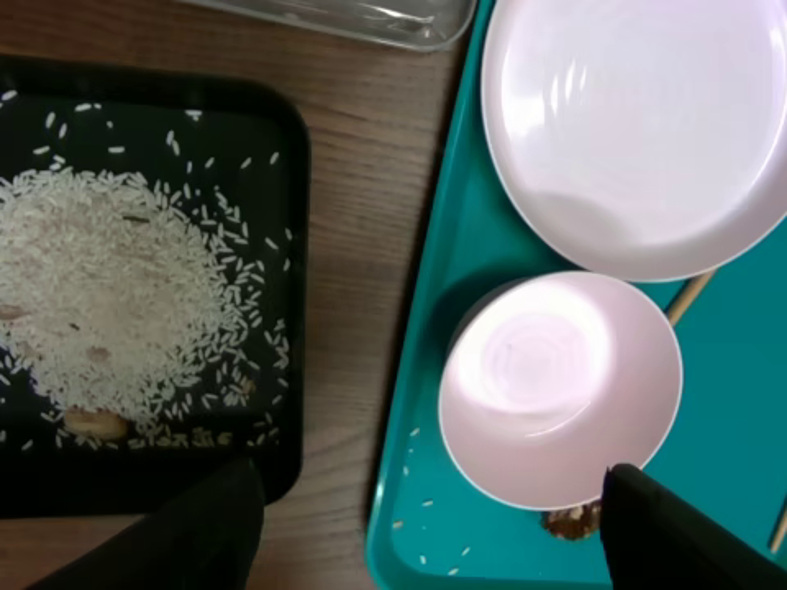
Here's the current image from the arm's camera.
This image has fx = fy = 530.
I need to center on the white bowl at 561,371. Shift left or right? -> Right.
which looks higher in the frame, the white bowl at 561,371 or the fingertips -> The white bowl at 561,371.
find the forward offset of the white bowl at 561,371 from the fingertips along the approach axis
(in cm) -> ~17.5 cm.
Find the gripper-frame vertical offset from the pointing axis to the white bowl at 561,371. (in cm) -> Down: 9.4 cm.
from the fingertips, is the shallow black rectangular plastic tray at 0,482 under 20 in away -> Yes.
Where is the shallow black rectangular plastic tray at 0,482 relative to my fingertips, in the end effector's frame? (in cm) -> Left: 20.3 cm, then down: 11.5 cm, then forward: 11.2 cm.
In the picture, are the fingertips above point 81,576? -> Yes.
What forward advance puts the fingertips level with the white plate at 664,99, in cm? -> ~21.3 cm.
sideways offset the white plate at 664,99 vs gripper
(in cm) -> Right: 11.6 cm.
